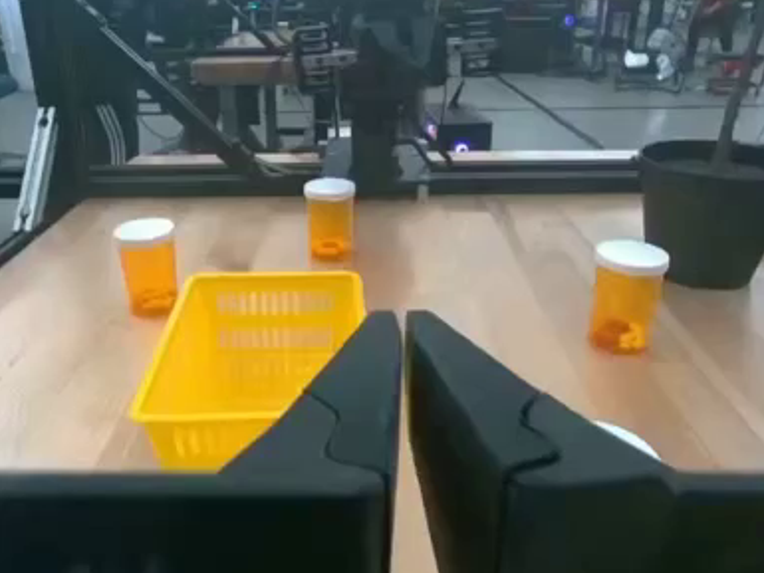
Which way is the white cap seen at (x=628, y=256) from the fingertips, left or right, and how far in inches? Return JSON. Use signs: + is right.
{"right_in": 6.9}
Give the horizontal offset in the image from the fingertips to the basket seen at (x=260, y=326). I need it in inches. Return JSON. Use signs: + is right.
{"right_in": -2.6}
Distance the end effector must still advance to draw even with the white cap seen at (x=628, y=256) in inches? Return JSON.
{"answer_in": 11.8}
